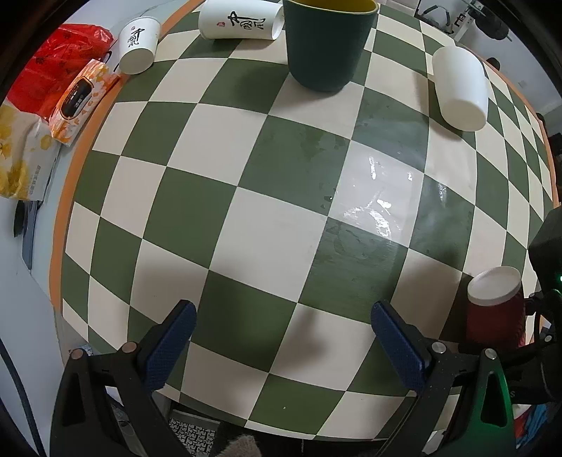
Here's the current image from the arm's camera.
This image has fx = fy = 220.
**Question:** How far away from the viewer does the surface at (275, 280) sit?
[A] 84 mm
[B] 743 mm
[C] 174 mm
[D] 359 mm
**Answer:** C

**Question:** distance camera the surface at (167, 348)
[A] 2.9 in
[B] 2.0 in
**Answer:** A

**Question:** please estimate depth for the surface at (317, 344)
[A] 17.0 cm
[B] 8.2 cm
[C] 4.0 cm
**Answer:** A

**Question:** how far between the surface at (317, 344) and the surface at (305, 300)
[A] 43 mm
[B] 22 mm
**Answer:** A

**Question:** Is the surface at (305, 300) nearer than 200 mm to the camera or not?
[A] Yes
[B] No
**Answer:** A

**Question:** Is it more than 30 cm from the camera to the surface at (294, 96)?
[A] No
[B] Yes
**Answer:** A

